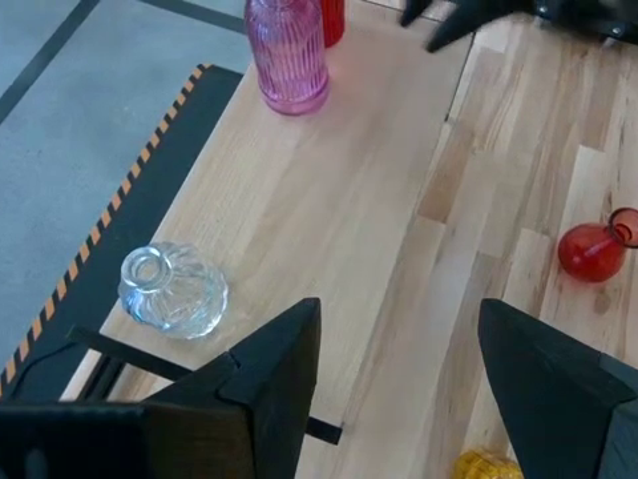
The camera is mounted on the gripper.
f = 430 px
(1) In the camera's view, which way, right or left, should the pink ribbed vase at [282, 20] be pushed to move it away from the gripper?
Solution: left
(2) Reading the picture as a north-up map, is the ribbed red vase at [335, 35] further north than the round red vase at [596, 244]?
Solution: yes
(3) Starting above the round red vase at [596, 244], does the gripper need to move right in the image to reach the pink ribbed vase at [282, 20]?
Solution: no
(4) Suppose the gripper picks items starting from the bottom of the frame and working up. Which of the round red vase at [596, 244] or the ribbed red vase at [335, 35] does it pick second?
Solution: the ribbed red vase
(5) After rotating the image a quarter turn to the right, would the round red vase at [596, 244] sit below or above the ribbed red vase at [335, 35]?
Solution: below
